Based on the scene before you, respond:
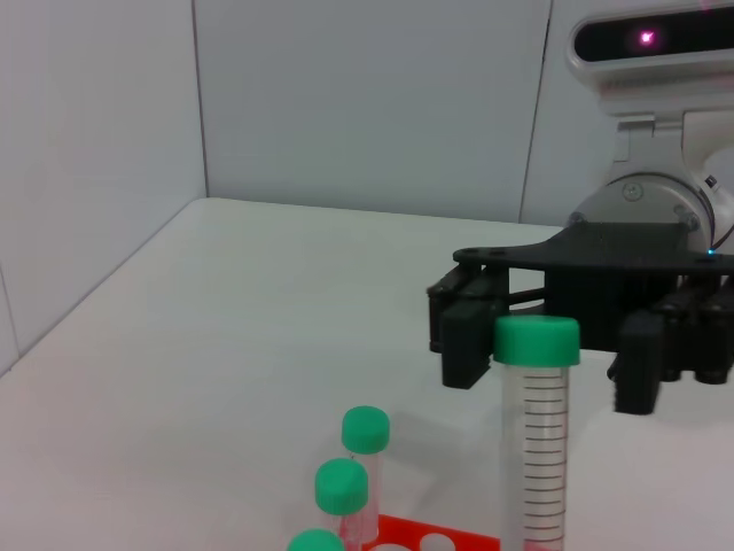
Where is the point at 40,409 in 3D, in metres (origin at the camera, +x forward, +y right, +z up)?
(0.478, -0.216, -0.089)

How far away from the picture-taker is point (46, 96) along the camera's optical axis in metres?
0.52

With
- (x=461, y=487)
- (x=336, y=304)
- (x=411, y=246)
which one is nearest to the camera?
(x=461, y=487)

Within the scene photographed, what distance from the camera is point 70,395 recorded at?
0.49 m

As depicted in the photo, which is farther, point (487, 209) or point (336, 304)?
point (487, 209)

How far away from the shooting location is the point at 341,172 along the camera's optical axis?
0.83 meters

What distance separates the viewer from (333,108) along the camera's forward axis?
799 mm

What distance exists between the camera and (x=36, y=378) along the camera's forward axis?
1.672ft

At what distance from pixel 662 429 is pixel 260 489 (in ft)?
0.92

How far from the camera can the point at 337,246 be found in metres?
0.74

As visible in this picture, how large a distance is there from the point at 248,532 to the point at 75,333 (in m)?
0.26

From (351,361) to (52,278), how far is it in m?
0.25

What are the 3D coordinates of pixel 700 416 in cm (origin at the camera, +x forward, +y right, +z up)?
(50.8, 24.5, -9.9)

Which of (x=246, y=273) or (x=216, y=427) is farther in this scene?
(x=246, y=273)

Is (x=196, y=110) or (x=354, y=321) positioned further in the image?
(x=196, y=110)

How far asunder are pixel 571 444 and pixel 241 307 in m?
0.30

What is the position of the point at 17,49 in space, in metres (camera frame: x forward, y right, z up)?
(0.481, -0.233, 0.156)

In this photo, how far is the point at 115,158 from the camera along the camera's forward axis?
63.4 centimetres

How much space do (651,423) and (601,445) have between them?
0.171 ft

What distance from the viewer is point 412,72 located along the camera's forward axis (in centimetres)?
77.2

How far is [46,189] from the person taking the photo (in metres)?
0.54

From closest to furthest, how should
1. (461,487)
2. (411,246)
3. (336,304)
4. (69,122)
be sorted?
(461,487) < (69,122) < (336,304) < (411,246)

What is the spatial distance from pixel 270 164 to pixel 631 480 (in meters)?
0.55
